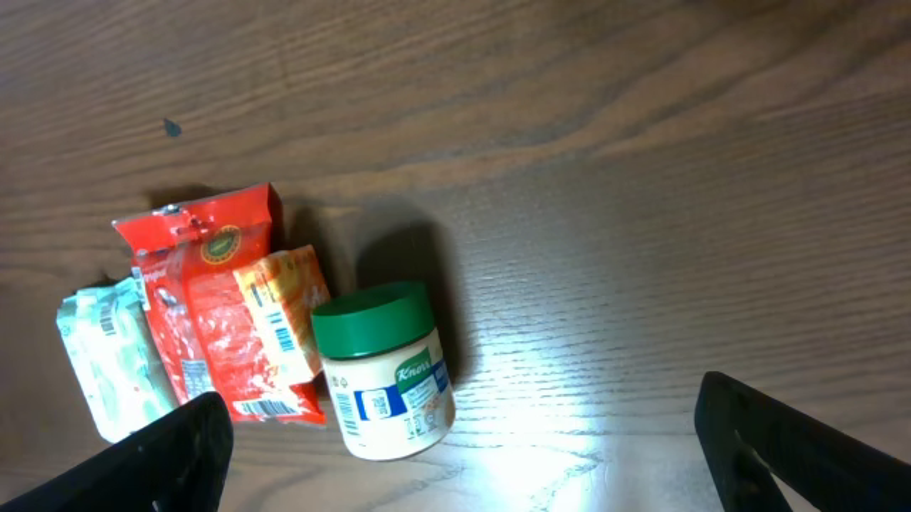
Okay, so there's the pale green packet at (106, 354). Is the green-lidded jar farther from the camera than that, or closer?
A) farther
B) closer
B) closer
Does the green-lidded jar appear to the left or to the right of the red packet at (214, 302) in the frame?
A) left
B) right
B) right
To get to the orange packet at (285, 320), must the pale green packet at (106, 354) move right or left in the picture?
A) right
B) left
A) right
